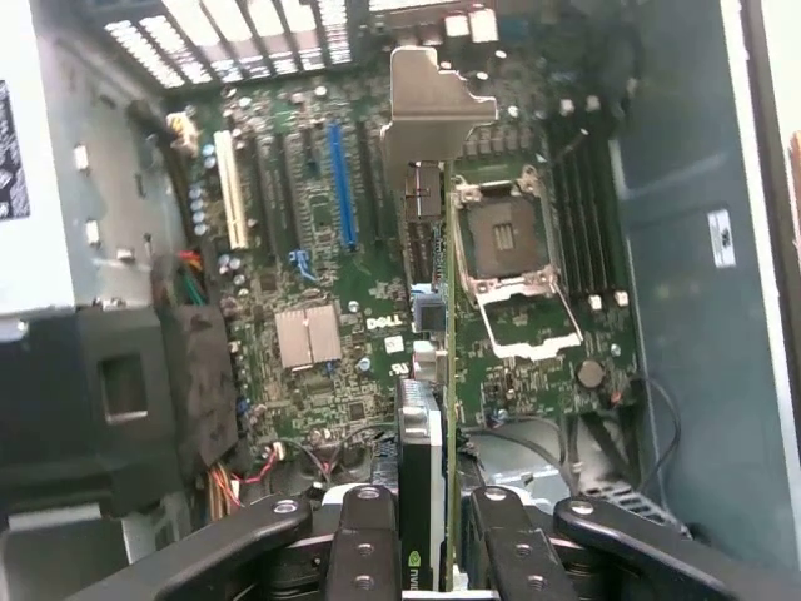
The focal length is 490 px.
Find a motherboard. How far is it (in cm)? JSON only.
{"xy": [332, 281], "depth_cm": 37.4}
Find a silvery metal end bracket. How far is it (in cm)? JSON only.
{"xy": [434, 112], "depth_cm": 12.4}
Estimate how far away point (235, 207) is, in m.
0.36
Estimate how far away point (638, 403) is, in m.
0.39
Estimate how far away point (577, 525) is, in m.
0.09
